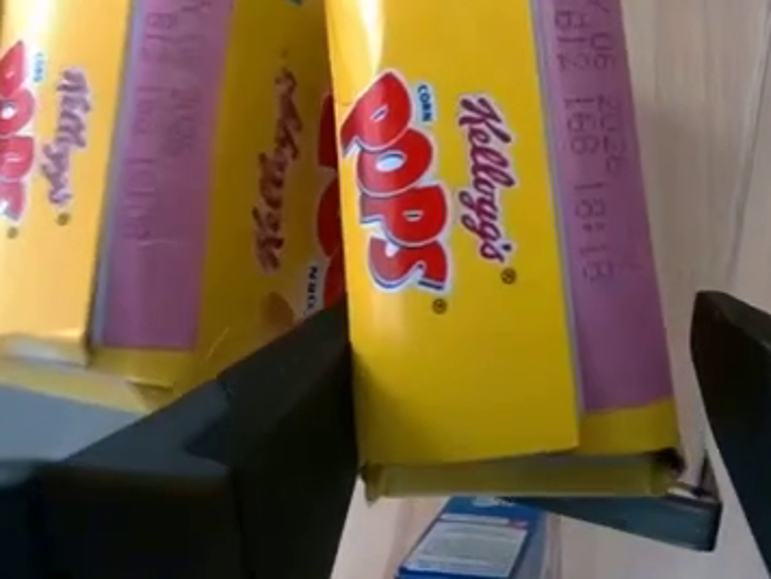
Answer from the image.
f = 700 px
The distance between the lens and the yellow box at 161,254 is 0.101 metres.
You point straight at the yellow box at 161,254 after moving 0.056 metres left and 0.014 metres up.
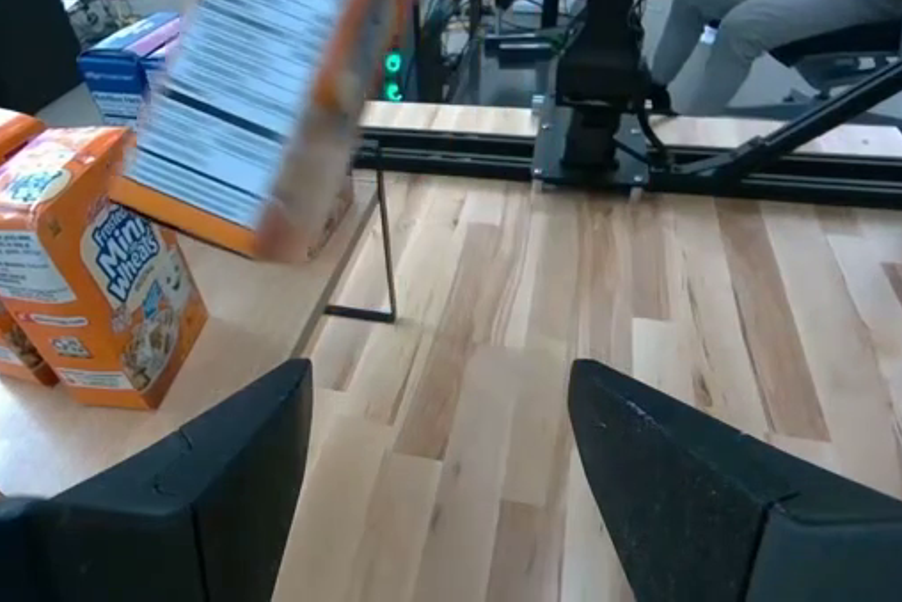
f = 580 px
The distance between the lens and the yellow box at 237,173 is 0.152 metres.
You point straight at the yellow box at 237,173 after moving 0.052 metres left and 0.032 metres up.
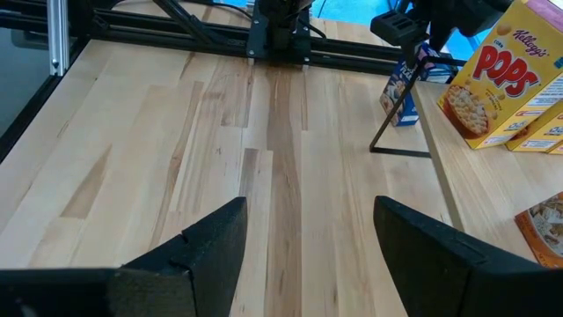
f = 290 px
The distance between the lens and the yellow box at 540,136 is 0.282 metres.
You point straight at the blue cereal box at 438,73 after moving 0.212 metres right and 0.026 metres up.
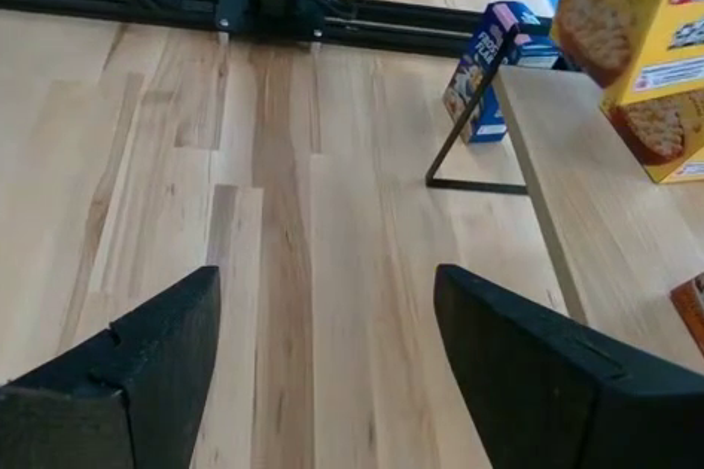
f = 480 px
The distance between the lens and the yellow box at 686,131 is 0.283 metres.
